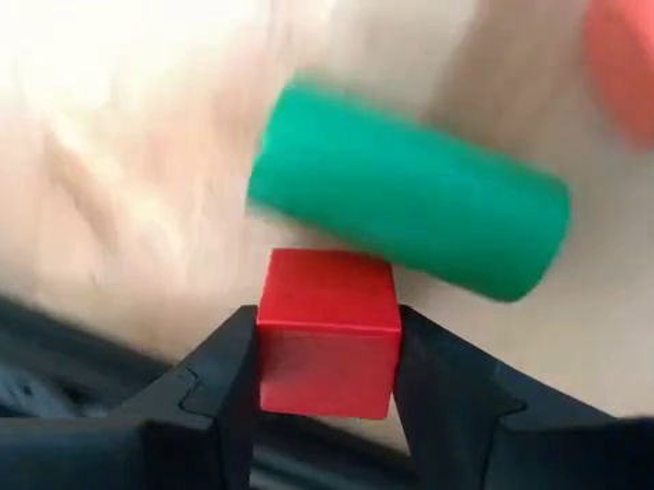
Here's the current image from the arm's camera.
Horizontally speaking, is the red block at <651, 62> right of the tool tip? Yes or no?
Yes.
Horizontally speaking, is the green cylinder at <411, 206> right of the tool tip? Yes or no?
Yes.
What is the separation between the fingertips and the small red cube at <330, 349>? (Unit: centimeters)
The fingertips are 1.9 cm from the small red cube at <330, 349>.
